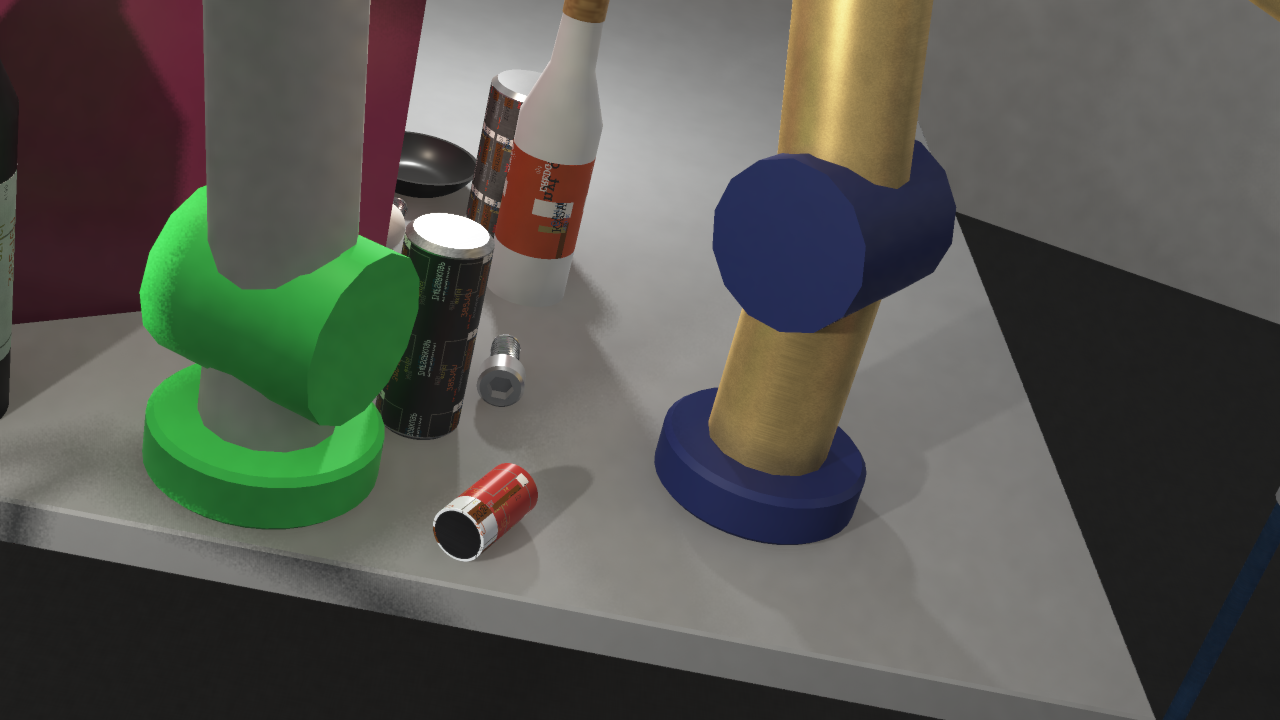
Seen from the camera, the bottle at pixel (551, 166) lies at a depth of 1081 mm.
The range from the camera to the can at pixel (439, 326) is 910 mm.
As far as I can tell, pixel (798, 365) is 909 mm from the camera.
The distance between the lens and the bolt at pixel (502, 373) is 993 mm.
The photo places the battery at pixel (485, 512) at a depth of 853 mm.
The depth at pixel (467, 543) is 852 mm.
